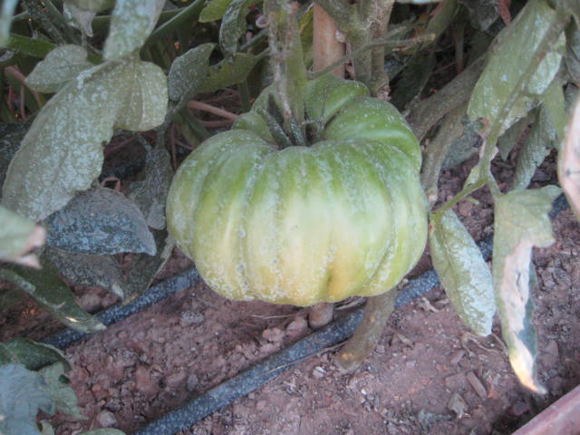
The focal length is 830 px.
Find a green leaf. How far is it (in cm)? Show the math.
Position in the image: (515, 271)
Edge pixels: (522, 191), (522, 383)
Size in pixels = 383 - 191 = 192 px
Physical size ≈ 9.2 cm
Distance = focal length · physical size / size in pixels = 830 · 9.2 / 192 = 39.8 cm
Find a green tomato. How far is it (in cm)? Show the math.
Position in the image: (304, 202)
Edge pixels: (174, 236), (417, 173)
Size in pixels = √((417 - 174)² + (236 - 173)²) = 251 px
Physical size ≈ 13.2 cm
Distance = focal length · physical size / size in pixels = 830 · 13.2 / 251 = 43.6 cm
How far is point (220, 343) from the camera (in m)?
0.612
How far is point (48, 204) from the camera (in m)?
0.420
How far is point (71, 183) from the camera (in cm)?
42.0
